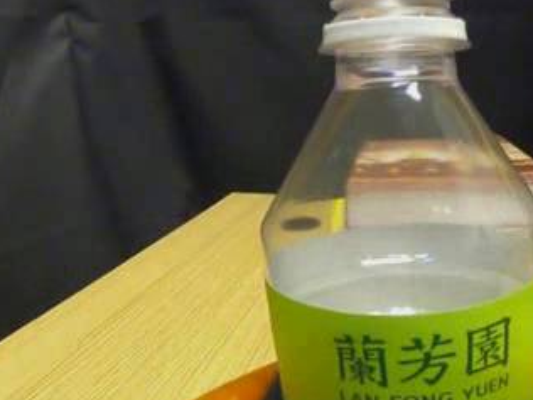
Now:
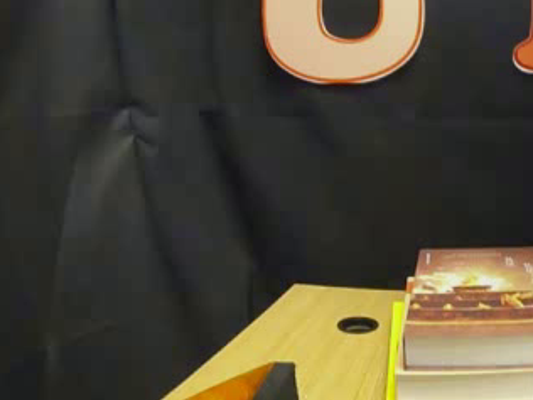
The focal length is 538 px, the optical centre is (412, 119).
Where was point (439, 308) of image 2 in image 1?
[382, 171]
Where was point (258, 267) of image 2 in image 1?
[193, 180]
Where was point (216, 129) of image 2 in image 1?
[154, 35]
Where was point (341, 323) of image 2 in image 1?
[281, 222]
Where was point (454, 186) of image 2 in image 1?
hidden
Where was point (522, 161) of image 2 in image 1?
[467, 58]
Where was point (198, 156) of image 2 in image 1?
[134, 63]
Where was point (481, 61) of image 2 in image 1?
out of view
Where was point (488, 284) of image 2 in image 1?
[434, 157]
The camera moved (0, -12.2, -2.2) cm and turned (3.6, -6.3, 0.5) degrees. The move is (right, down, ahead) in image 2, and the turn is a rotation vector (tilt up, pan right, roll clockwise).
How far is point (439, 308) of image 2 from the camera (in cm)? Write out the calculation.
Same point in image 1: (382, 171)
Lens distortion: too large to triangulate
Depth ≈ 48.0 cm
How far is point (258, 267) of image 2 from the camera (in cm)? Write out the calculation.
Same point in image 1: (193, 180)
Lens distortion: too large to triangulate
Depth ≈ 88.3 cm
